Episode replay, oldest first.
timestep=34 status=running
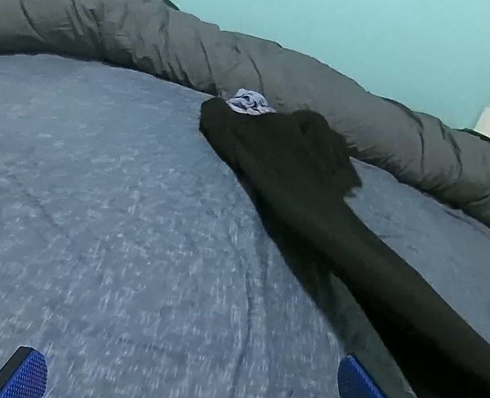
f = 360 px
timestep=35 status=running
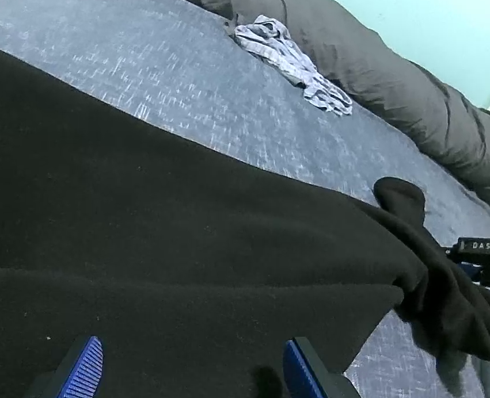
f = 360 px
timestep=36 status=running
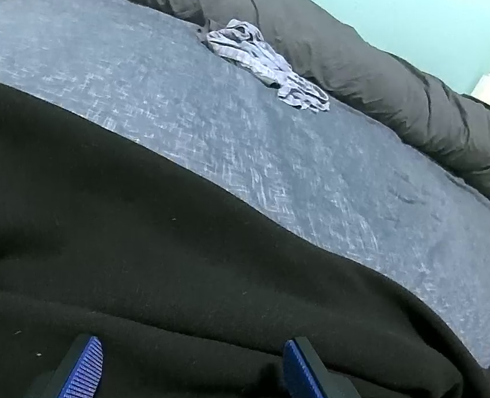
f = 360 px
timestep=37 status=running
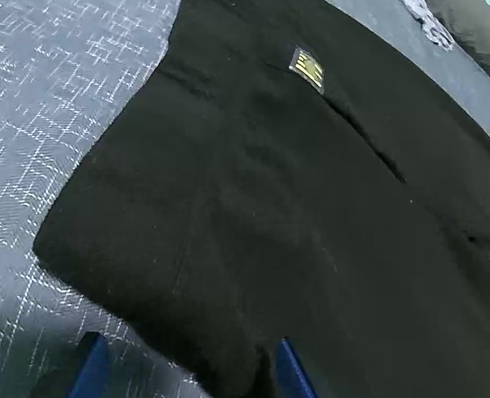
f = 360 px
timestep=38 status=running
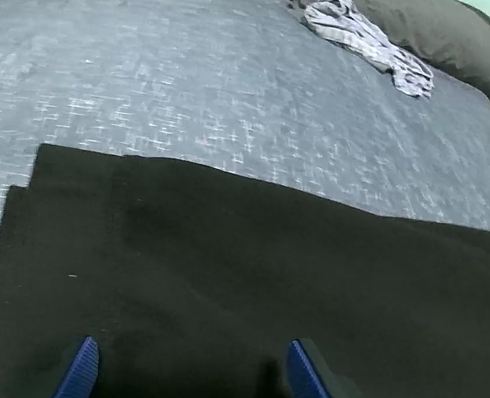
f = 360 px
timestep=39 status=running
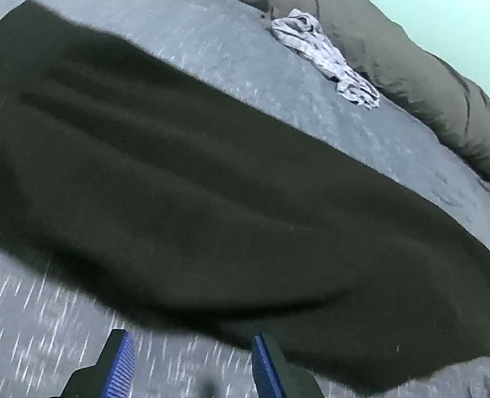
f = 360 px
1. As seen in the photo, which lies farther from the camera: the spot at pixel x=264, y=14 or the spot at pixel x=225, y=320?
the spot at pixel x=264, y=14
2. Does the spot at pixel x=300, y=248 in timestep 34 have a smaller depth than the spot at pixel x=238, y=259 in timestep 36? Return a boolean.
false
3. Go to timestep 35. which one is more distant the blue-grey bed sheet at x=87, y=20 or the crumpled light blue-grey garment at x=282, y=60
the crumpled light blue-grey garment
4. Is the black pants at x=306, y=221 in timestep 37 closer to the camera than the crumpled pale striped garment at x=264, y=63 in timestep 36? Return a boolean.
true
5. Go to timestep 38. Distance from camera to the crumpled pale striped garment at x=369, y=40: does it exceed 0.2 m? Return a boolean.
true
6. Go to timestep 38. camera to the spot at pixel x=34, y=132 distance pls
0.224 m
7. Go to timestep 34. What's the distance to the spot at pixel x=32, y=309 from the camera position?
0.263 m
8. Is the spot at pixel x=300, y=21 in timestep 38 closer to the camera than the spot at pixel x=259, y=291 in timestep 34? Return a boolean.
false
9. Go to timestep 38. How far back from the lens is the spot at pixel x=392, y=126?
0.403 m
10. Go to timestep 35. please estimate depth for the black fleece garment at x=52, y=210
0.136 m
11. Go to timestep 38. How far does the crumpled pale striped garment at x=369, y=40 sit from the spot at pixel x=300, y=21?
0.125 m
